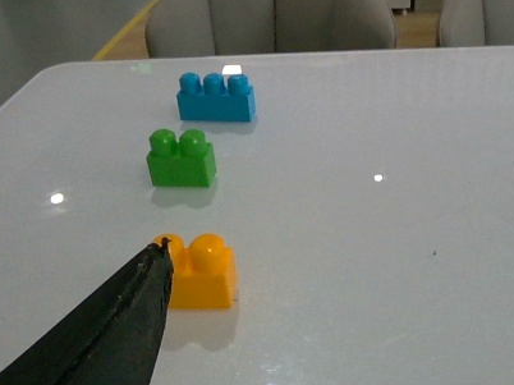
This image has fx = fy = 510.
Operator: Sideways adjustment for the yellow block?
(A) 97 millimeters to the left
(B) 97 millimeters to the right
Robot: A
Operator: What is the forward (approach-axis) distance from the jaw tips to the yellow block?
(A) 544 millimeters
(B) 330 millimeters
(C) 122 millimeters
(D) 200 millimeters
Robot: D
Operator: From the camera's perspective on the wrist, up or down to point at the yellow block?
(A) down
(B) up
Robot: A
